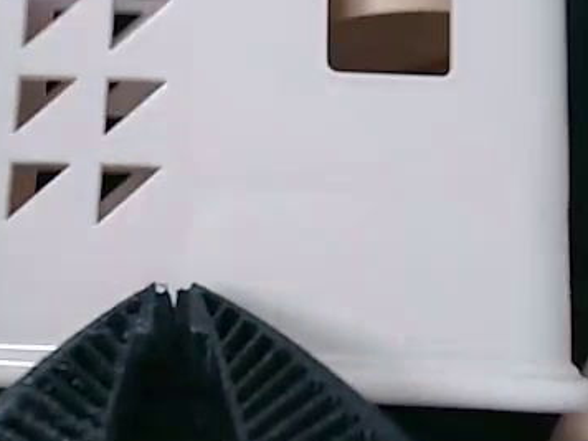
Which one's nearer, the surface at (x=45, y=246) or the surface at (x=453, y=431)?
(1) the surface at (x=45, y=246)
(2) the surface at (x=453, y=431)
(1)
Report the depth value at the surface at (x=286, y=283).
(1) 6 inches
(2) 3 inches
(1)
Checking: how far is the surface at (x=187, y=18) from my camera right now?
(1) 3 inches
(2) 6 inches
(2)
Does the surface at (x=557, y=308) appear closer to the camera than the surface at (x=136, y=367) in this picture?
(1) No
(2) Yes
(1)
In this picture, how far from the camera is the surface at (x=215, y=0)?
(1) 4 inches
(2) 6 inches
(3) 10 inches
(2)
